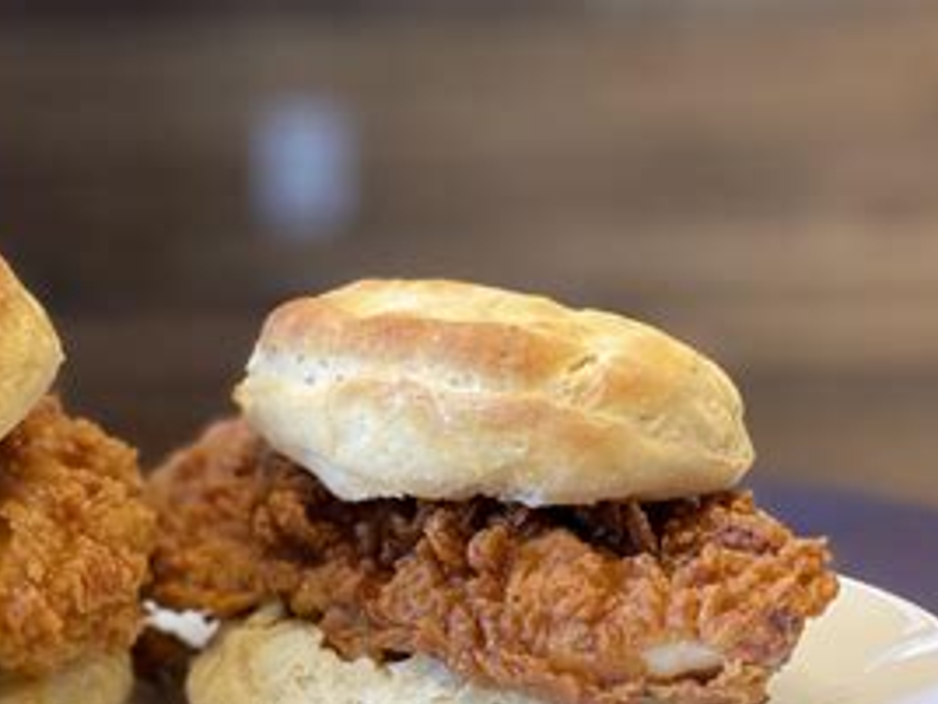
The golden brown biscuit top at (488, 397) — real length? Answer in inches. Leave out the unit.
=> 3.2
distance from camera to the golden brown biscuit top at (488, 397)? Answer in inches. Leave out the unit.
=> 21.7
